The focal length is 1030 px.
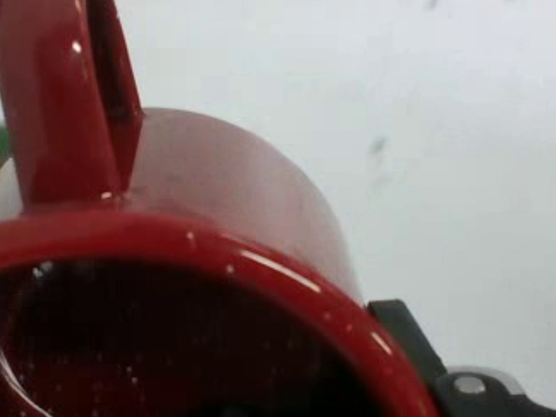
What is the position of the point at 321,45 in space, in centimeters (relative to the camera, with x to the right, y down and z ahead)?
(2.2, -8.2, 52.7)

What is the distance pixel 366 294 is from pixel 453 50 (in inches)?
5.78

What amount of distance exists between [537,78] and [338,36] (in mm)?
104

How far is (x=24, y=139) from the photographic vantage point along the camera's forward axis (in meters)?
0.14

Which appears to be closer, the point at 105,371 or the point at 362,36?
the point at 105,371

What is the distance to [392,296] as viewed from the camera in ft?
1.56

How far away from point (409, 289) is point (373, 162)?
6.6 centimetres

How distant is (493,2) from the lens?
0.56 m

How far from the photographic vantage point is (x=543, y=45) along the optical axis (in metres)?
0.56

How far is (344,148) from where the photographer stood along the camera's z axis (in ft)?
1.65

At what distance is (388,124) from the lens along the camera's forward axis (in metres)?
0.52

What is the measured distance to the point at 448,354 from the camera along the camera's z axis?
1.540 ft

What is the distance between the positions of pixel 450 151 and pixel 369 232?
2.49 inches

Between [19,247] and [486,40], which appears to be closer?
[19,247]

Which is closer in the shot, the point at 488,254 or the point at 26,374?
the point at 26,374

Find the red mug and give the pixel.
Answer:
[167,325]

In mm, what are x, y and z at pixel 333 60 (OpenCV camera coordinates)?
(28, -74, 524)

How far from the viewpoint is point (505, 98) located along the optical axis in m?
0.54
